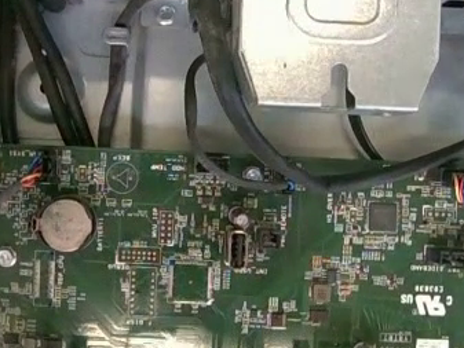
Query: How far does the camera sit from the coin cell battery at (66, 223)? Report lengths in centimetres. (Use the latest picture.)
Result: roughly 20.1 cm
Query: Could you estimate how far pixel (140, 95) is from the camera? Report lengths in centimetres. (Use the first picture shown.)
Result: roughly 22.5 cm
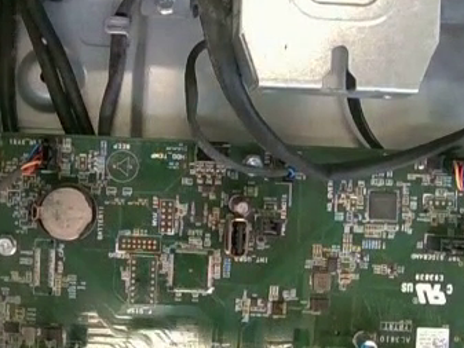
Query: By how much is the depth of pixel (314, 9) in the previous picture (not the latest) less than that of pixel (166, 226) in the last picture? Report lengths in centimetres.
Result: 7.8 cm
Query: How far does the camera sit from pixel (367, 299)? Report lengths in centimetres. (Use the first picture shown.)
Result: roughly 22.0 cm
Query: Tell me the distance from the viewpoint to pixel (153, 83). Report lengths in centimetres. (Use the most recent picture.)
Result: roughly 22.5 cm
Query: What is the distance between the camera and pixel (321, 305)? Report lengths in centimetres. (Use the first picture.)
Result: roughly 21.8 cm
